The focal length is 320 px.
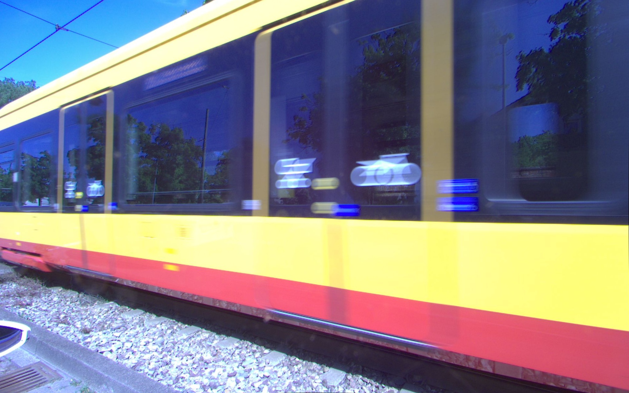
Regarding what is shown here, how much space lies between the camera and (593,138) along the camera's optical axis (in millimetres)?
1650

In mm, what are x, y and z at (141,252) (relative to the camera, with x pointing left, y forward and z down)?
(2049, 3801, 576)

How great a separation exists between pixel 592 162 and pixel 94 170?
19.0 feet

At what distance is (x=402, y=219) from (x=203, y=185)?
198cm

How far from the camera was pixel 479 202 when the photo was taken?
208cm

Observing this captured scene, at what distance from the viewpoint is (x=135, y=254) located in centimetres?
390

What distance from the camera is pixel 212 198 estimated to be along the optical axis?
10.1ft

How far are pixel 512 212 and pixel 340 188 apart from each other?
111 centimetres

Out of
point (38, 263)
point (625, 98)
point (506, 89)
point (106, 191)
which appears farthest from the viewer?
point (38, 263)

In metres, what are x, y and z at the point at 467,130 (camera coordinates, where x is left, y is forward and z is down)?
(-0.95, 2.00, -0.43)

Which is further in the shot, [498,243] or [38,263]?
[38,263]

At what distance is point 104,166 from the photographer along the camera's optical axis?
5142 mm

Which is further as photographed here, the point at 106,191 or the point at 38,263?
the point at 38,263

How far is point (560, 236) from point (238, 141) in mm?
2531

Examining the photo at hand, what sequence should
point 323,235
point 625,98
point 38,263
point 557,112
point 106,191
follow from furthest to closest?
1. point 38,263
2. point 106,191
3. point 323,235
4. point 557,112
5. point 625,98

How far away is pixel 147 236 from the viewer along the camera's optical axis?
373 centimetres

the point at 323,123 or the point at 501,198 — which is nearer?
the point at 501,198

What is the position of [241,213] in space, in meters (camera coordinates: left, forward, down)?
(0.67, 2.95, 0.10)

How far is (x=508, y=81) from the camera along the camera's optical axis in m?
1.96

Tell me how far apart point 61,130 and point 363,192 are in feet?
17.2

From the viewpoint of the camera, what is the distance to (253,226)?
2.82 m

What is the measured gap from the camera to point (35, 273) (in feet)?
21.0

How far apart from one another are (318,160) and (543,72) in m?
1.45
